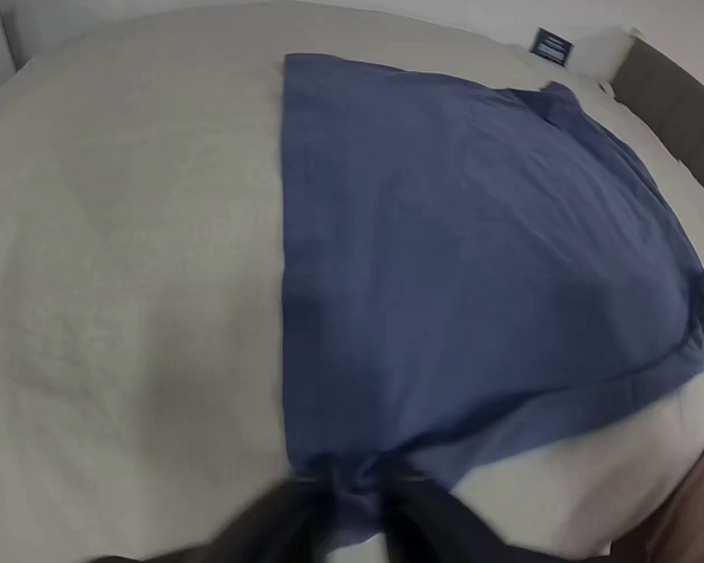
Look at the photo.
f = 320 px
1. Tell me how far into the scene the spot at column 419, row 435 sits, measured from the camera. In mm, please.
Approximately 152 mm.
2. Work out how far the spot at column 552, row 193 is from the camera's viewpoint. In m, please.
Approximately 0.299 m.
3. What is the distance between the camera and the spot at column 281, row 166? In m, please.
Approximately 0.243 m.
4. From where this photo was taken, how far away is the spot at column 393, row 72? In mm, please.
Approximately 387 mm.
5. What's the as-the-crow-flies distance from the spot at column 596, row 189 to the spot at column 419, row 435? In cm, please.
Approximately 40.1 cm.
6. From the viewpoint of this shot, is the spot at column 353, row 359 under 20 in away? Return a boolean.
True
